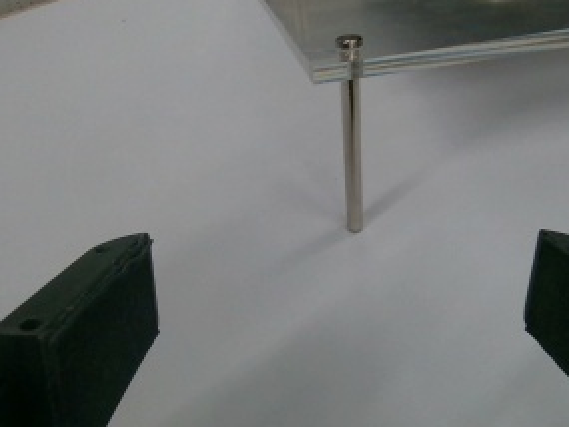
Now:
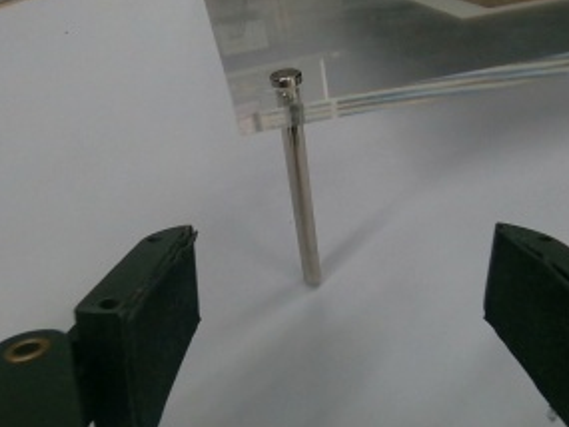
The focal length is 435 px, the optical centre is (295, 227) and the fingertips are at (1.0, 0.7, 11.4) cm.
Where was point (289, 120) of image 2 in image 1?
[350, 75]
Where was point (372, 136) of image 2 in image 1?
[404, 107]
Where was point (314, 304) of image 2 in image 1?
[353, 251]
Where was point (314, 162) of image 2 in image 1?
[366, 117]
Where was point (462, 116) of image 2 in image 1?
[486, 91]
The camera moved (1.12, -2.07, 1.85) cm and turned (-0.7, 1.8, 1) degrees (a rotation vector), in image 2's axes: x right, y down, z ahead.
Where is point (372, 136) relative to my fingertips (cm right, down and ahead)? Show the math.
Match in image 1: (404, 107)
Lens distortion: small
With the camera's turn undone = (404, 107) rotated by (0.7, -1.8, -1) degrees = (388, 100)
Shift in y = 100 - 136 = -36 px
Pixels from centre = 100 - 227 = -127 px
Depth = (focal length · move down - pixels from centre · move ahead) / shift = (435 · (-2.07) - (-127) · 1.85) / (-36) = (-900.45 - (-234.95)) / (-36) = -665.5 / (-36) = 18.5 cm
Right of the camera = (x - centre x) · depth / focal length = (372 - 295) · 18.5 / 435 = 3.3 cm
Down from the camera = (y - centre y) · depth / focal length = (136 - 227) · 18.5 / 435 = -3.9 cm
From the fingertips = (right, down, depth) - fingertips = (3.3, -3.9, 18.5) - (1.0, 0.7, 11.4) = (2.3, -4.6, 7.1) cm
If I closed now, would that point be between the fingertips? no
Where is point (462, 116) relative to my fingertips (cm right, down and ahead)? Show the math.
Match in image 1: (486, 91)
Lens distortion: small
With the camera's turn undone = (486, 91) rotated by (0.7, -1.8, -1) degrees = (468, 84)
Shift in y = 84 - 116 = -32 px
Pixels from centre = 84 - 227 = -143 px
Depth = (focal length · move down - pixels from centre · move ahead) / shift = (435 · (-2.07) - (-143) · 1.85) / (-32) = (-900.45 - (-264.55)) / (-32) = -635.9 / (-32) = 19.9 cm
Right of the camera = (x - centre x) · depth / focal length = (462 - 295) · 19.9 / 435 = 7.6 cm
Down from the camera = (y - centre y) · depth / focal length = (116 - 227) · 19.9 / 435 = -5.1 cm
From the fingertips = (right, down, depth) - fingertips = (7.6, -5.1, 19.9) - (1.0, 0.7, 11.4) = (6.6, -5.8, 8.5) cm
If I closed now, would that point be between the fingertips? no
